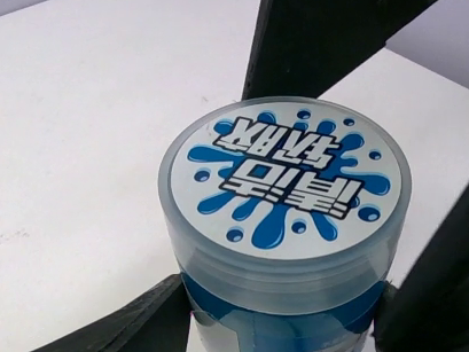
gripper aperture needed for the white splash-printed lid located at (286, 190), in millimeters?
Around 59 mm, I'd say.
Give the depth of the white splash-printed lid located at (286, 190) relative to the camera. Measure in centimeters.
Looks like 11.0 cm.
